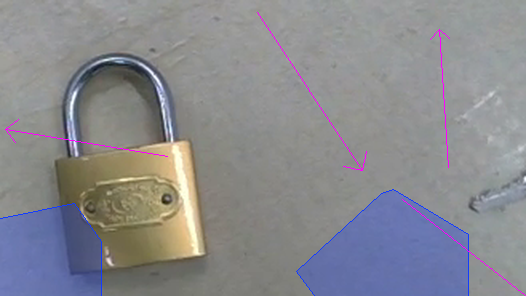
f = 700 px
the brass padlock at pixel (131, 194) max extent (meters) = 0.06
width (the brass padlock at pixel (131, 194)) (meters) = 0.04
